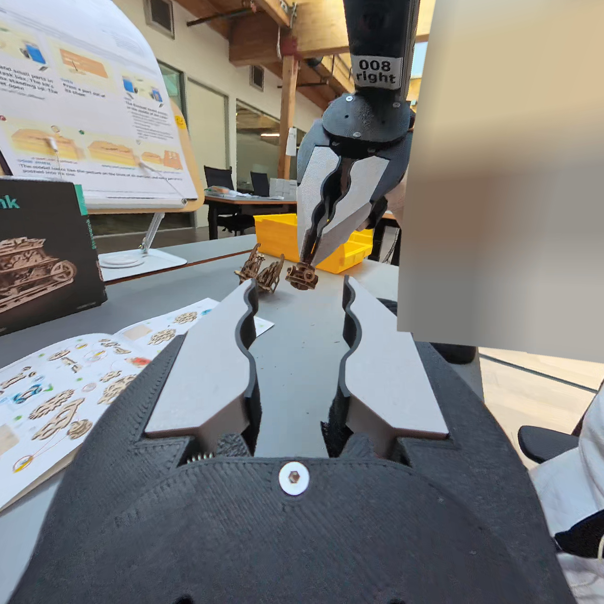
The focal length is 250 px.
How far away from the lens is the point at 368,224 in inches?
10.87

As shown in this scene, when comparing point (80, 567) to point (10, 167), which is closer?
point (80, 567)

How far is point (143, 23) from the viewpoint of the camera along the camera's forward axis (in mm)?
3356

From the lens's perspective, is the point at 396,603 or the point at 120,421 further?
the point at 120,421

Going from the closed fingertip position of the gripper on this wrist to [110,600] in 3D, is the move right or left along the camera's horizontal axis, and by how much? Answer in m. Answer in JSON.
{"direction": "left", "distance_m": 0.028}

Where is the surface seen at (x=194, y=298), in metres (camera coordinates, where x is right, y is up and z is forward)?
(-0.185, 0.006, 0.438)

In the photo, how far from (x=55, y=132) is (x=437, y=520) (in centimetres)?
58.7

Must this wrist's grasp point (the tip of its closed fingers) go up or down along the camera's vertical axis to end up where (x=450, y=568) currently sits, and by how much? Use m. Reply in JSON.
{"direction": "down", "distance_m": 0.056}

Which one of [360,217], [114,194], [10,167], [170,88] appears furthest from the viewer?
[170,88]

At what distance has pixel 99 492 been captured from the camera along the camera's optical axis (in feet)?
0.170

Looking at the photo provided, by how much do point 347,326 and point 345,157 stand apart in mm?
185

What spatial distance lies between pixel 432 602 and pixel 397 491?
14 mm

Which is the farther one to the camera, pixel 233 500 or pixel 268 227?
pixel 268 227

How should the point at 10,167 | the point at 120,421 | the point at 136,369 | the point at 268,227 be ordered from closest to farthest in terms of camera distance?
the point at 120,421
the point at 136,369
the point at 10,167
the point at 268,227

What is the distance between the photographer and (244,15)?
168.80 inches

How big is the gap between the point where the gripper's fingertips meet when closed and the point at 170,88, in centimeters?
544.2

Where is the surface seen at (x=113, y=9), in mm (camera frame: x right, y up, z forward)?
(-358, 556, 482)

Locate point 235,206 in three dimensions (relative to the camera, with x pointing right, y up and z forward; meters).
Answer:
(-0.692, 0.997, 2.647)

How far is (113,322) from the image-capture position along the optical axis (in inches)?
13.66

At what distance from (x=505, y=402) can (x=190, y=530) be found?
1781 millimetres

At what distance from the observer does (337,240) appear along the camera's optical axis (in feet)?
0.635

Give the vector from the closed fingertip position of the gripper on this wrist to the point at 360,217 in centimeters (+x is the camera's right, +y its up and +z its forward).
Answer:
(4.5, 5.0, 4.1)

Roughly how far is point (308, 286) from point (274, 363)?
147 mm

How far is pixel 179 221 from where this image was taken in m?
4.745

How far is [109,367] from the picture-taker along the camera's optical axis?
0.247m

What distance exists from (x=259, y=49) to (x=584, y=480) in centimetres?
610.0

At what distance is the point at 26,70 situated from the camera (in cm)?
35.2
